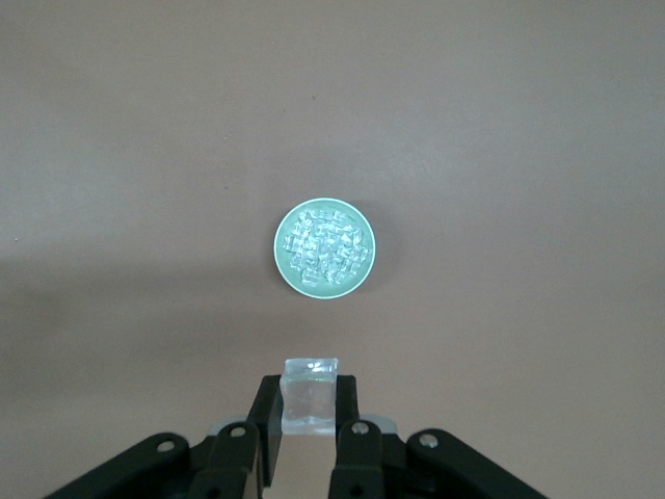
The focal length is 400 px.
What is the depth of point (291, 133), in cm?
56.7
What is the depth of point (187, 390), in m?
0.61
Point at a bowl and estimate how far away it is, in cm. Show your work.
Location: (283, 272)
Endpoints: (273, 248), (375, 248)
Apparent size = 375 - 273 = 102 px
True size ≈ 13.7 cm
Depth = focal length · true size / apparent size = 400 · 13.7 / 102 = 53.7 cm
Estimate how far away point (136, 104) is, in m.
0.56
